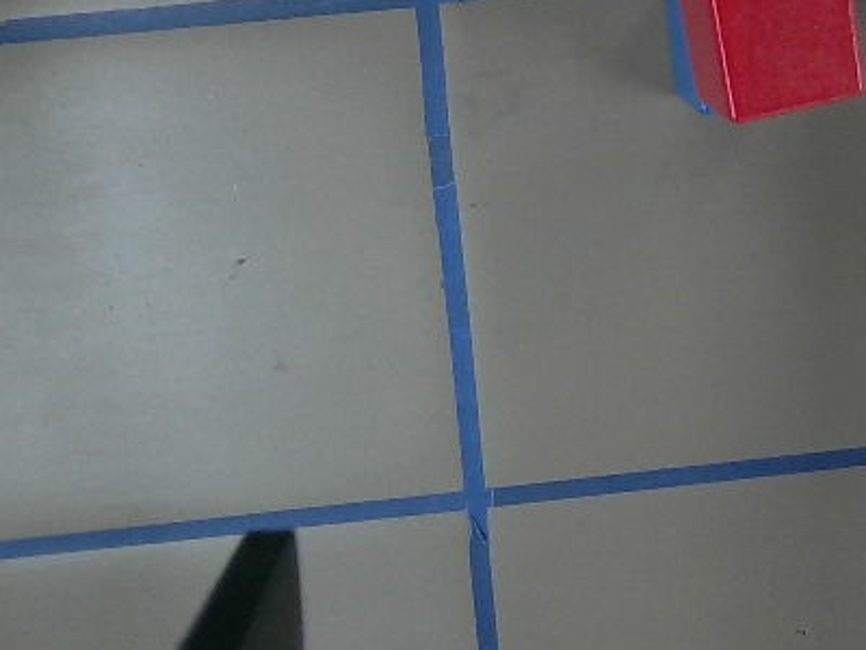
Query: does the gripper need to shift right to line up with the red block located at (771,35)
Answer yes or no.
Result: yes
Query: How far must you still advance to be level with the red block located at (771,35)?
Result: 19.5 cm
